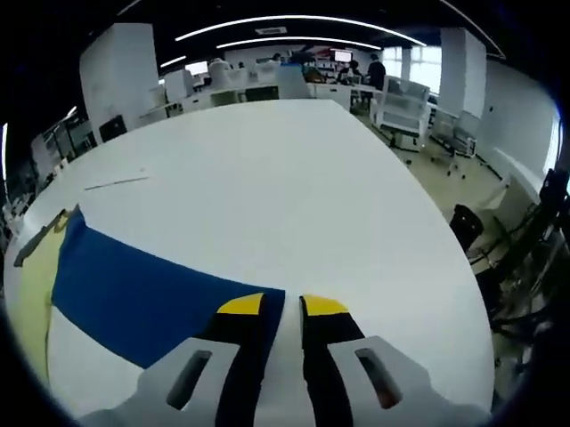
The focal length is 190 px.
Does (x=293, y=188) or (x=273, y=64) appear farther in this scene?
(x=273, y=64)

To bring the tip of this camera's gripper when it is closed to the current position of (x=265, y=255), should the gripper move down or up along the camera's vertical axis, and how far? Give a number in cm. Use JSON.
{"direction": "up", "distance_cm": 2.1}

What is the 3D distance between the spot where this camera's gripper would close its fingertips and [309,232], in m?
0.05

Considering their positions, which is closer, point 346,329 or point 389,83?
point 346,329

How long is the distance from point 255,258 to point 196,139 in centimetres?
36.8

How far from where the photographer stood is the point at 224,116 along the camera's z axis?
0.53 m

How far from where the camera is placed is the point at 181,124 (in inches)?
21.32

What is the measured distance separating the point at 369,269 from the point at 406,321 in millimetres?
53

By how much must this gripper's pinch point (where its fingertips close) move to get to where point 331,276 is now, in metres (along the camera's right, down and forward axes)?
(0.026, -0.009, 0.004)

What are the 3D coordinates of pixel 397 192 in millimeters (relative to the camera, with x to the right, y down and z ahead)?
(142, -26, 200)

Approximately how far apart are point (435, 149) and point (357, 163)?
130.25 inches

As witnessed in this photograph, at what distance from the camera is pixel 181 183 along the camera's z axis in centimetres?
24.1

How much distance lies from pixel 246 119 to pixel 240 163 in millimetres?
273

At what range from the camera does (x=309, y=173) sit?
23.6 cm

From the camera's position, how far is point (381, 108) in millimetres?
1352

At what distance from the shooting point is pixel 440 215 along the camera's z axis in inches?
6.54

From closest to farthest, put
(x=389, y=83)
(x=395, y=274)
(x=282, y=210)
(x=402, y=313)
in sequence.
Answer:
(x=402, y=313)
(x=395, y=274)
(x=282, y=210)
(x=389, y=83)

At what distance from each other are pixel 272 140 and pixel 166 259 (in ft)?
0.89

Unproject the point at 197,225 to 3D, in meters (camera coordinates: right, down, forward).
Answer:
(-0.086, 0.012, 0.178)

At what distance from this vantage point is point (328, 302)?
0.10m

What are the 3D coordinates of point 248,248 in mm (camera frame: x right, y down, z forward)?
(-28, 30, 155)

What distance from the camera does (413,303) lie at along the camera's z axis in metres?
0.10

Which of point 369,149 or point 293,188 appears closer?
point 293,188

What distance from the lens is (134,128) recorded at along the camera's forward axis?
193.7cm

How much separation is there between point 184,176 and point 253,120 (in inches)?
11.19

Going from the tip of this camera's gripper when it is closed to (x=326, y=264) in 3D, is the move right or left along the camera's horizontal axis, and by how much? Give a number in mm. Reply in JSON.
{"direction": "right", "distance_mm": 23}

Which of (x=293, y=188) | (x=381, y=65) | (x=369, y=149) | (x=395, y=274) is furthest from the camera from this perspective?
(x=381, y=65)
